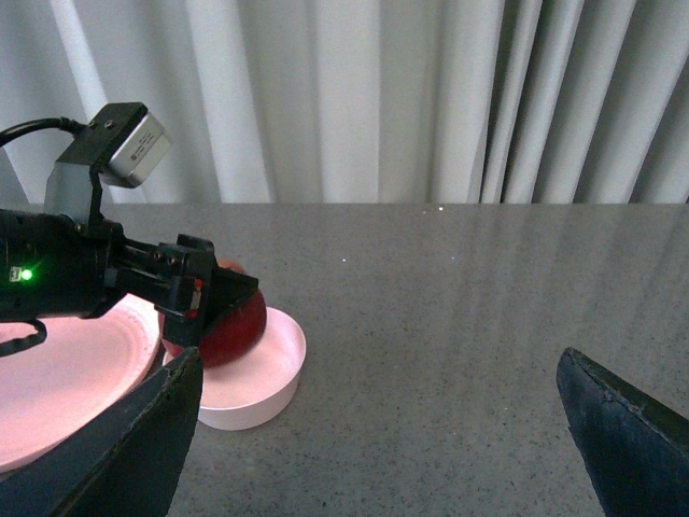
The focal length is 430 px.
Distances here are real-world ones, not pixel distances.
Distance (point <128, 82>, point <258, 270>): 34.8 cm
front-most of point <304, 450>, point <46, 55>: Point <304, 450>
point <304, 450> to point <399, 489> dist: 8.1 cm
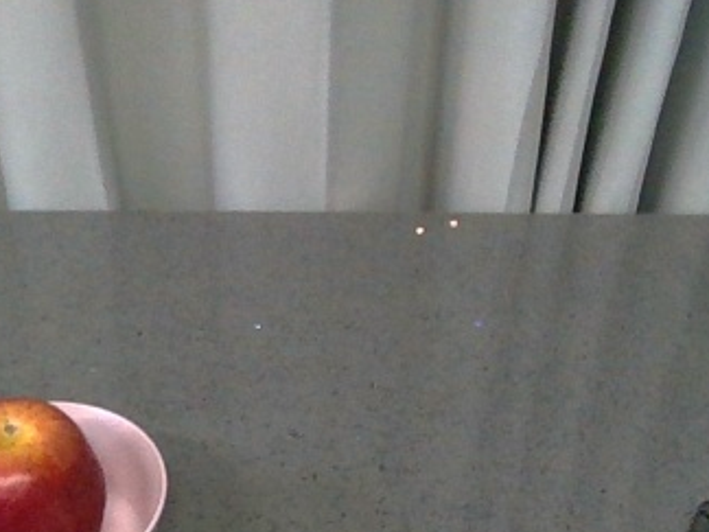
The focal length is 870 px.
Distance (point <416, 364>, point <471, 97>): 23.6 cm
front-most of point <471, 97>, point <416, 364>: Point <416, 364>
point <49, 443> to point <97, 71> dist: 40.9 cm
